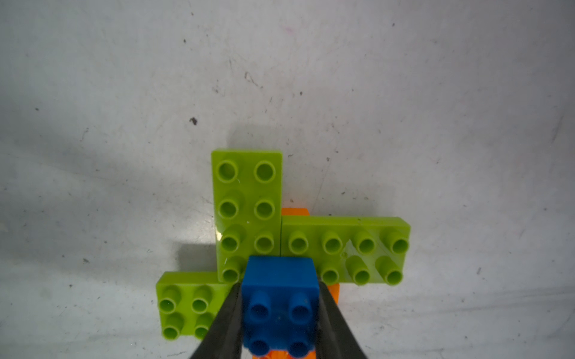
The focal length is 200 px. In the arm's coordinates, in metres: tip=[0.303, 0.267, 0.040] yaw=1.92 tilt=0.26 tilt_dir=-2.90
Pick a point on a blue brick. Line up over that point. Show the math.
Blue brick: at (279, 273)
Going straight down, the gripper lands at: (282, 294)
Offset right in the picture ≈ -0.001 m
Offset up in the picture ≈ 0.015 m
Picture right, in the arm's axes = (cos(yaw), sin(yaw)) = (cos(1.92), sin(1.92)) = (-0.342, 0.940)
Picture up, in the arm's axes = (-sin(yaw), cos(yaw)) = (-0.940, -0.342)
Move = offset right × picture right + offset up × picture up = -0.001 × (-0.342, 0.940) + 0.015 × (-0.940, -0.342) = (-0.014, -0.006) m
Goal = tip + move = (0.303, 0.267) + (-0.014, -0.006) = (0.289, 0.261) m
Distance to move = √((-0.014)² + (-0.006)²) = 0.015 m
Lined up before moving (within 0.02 m)? 0.015 < 0.02, so yes
